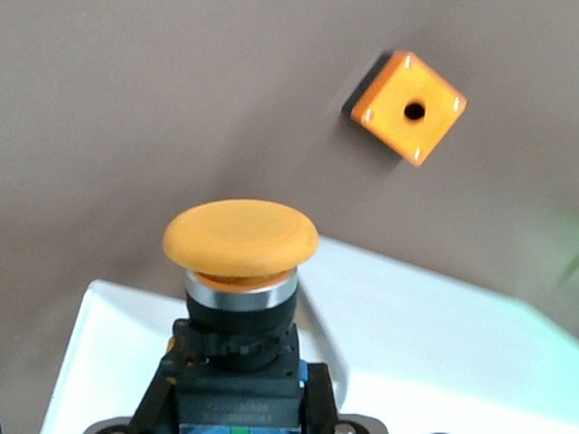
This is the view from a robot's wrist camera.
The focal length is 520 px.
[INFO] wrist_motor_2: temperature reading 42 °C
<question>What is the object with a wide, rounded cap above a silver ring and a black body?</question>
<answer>It is a mushroom-style push button.</answer>
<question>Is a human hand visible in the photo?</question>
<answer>No, no human hand is visible in the photo.</answer>
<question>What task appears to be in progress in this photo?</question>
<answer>A push button appears to be being handled near a box with a hole, possibly in order to assemble the two.</answer>
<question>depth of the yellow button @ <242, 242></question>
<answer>13.0 centimeters</answer>
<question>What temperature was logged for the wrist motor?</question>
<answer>42 °C</answer>
